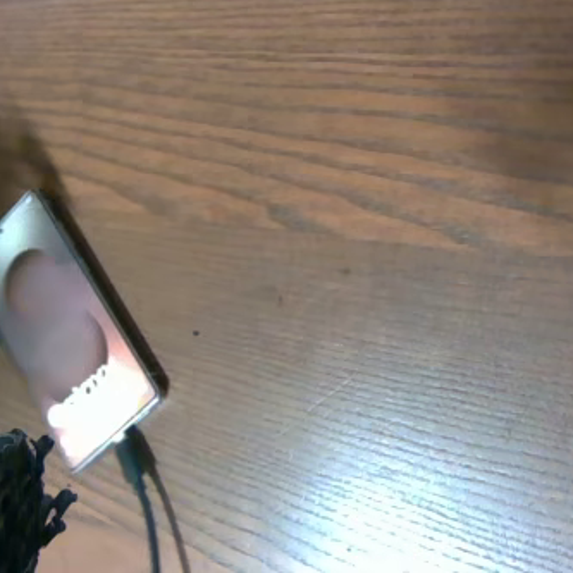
fingertip-to-phone at (71, 338) lateral offset - left by 136 mm
gripper advance to level with the phone at (71, 338) - 209 mm
